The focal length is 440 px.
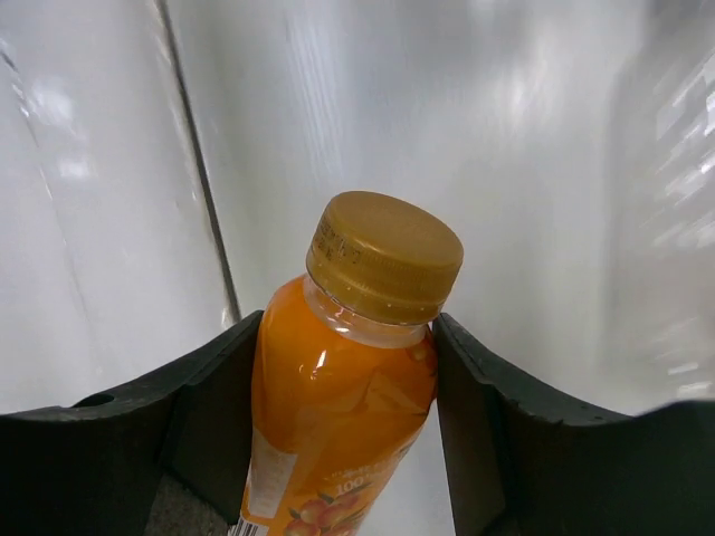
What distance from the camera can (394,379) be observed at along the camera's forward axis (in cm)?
12.2

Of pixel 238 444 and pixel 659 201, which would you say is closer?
pixel 238 444

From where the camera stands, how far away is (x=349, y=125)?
0.291 meters

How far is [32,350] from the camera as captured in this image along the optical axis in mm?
405

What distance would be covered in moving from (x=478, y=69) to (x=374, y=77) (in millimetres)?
65

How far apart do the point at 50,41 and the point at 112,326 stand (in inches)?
9.11

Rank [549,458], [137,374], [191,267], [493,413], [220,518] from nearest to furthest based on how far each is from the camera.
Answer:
[549,458]
[493,413]
[220,518]
[191,267]
[137,374]

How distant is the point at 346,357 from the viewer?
11.7 cm

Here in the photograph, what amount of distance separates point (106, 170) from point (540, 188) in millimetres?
324

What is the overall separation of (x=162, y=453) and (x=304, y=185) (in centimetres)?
25.1

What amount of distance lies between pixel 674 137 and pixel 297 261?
24.6cm

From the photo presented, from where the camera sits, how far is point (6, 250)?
0.391 m

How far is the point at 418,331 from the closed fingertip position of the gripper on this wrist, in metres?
0.029

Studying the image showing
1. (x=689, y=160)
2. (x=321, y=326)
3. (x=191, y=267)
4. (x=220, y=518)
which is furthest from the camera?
(x=191, y=267)

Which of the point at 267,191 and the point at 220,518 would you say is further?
the point at 267,191

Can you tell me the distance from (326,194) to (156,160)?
0.138 m

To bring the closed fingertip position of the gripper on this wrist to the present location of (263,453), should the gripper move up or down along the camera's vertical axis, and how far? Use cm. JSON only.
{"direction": "down", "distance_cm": 3.8}

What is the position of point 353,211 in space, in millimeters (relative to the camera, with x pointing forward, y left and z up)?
(127, 4, 15)

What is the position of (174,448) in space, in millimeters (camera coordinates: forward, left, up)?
(75, 33, -32)

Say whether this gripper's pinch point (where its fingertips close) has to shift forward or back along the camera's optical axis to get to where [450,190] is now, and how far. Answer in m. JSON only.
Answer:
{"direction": "forward", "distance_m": 0.133}

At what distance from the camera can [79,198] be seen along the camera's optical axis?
358 mm

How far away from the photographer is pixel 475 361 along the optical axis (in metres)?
0.098

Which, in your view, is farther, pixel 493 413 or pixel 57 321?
pixel 57 321

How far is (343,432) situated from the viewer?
121mm

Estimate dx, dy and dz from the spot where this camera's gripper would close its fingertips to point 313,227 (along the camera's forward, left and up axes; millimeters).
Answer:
(162, 32, 46)

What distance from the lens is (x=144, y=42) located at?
1.039 ft

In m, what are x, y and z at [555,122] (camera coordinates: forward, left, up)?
(0.259, -0.112, 0.085)
